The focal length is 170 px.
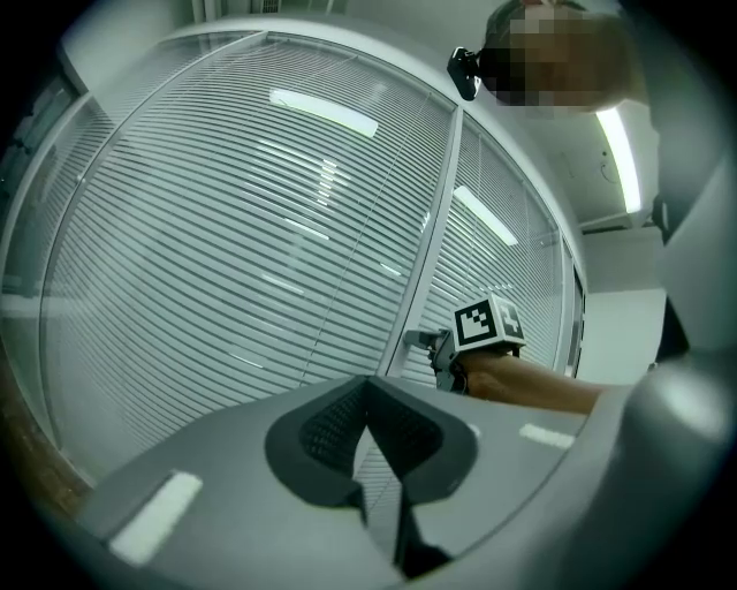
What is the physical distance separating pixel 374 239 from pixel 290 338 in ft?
0.888

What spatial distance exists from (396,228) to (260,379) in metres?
0.434

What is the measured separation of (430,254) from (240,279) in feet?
1.340

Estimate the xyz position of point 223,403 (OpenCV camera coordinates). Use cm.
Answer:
(-28.4, 21.8, 24.7)

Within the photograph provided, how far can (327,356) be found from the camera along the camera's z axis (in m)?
0.330

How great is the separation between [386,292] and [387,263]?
0.212 feet

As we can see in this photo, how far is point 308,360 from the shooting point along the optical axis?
317 millimetres

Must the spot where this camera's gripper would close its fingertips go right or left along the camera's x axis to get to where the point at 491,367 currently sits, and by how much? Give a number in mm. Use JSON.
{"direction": "right", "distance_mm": 134}

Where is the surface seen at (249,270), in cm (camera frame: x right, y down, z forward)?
(-22.4, -4.4, 28.8)

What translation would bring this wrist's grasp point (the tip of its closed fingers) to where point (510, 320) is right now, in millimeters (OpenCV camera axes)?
(172, -18, 73)

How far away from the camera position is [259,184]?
296 mm

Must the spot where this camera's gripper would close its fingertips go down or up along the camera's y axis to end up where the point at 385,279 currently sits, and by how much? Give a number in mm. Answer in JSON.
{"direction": "up", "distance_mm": 84}

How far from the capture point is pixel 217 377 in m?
0.250

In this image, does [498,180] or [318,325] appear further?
[498,180]

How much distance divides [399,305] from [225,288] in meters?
0.355

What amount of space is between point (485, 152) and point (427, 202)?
0.595 m

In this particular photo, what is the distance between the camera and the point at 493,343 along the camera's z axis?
0.171 metres

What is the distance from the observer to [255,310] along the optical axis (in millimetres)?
289

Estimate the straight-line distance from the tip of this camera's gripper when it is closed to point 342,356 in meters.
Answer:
0.250

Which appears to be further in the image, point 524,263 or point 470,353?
point 524,263

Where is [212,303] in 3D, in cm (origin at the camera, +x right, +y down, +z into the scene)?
(-29.1, 1.9, 25.9)

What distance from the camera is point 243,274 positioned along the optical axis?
28.4 centimetres

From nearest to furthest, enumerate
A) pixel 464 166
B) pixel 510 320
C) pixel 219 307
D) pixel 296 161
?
pixel 510 320
pixel 219 307
pixel 296 161
pixel 464 166

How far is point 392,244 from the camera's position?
1.275 ft

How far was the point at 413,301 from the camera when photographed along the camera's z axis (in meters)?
0.372

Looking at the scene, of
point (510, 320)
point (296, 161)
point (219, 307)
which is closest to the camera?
point (510, 320)

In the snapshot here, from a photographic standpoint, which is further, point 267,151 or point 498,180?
point 498,180
